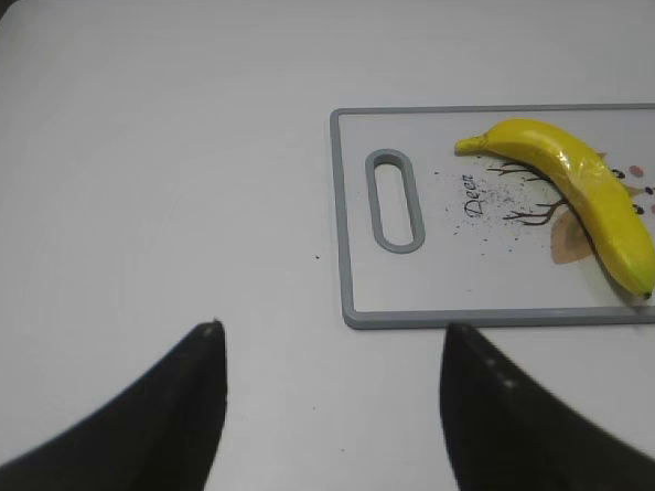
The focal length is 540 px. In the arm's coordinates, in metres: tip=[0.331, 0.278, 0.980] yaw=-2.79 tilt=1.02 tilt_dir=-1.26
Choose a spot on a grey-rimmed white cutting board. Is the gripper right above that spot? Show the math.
Grey-rimmed white cutting board: at (481, 268)
Spot straight below the gripper: below the picture
Gap right in the picture ≈ 0.125 m
Gap up in the picture ≈ 0.166 m
Picture right, in the arm's axes = (cos(yaw), sin(yaw)) = (cos(-2.79), sin(-2.79)) = (-0.939, -0.344)
Picture up, in the arm's axes = (-sin(yaw), cos(yaw)) = (0.344, -0.939)
Move = gap right × picture right + gap up × picture up = 0.125 × (-0.939, -0.344) + 0.166 × (0.344, -0.939) = (-0.060, -0.199) m
New position = tip + move = (0.331, 0.278) + (-0.060, -0.199) = (0.271, 0.079) m
Length of the move = √((-0.060)² + (-0.199)²) = 0.208 m
Lined up (within 0.02 m)? 0.208 ≥ 0.02, so no
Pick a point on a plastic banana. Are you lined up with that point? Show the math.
Plastic banana: at (535, 142)
Spot straight below the gripper: below the picture
Gap right in the picture ≈ 0.180 m
Gap up in the picture ≈ 0.273 m
Picture right, in the arm's axes = (cos(yaw), sin(yaw)) = (cos(-2.79), sin(-2.79)) = (-0.939, -0.344)
Picture up, in the arm's axes = (-sin(yaw), cos(yaw)) = (0.344, -0.939)
Move = gap right × picture right + gap up × picture up = 0.180 × (-0.939, -0.344) + 0.273 × (0.344, -0.939) = (-0.075, -0.318) m
New position = tip + move = (0.331, 0.278) + (-0.075, -0.318) = (0.256, -0.040) m
Length of the move = √((-0.075)² + (-0.318)²) = 0.327 m
Lined up (within 0.02 m)? 0.327 ≥ 0.02, so no
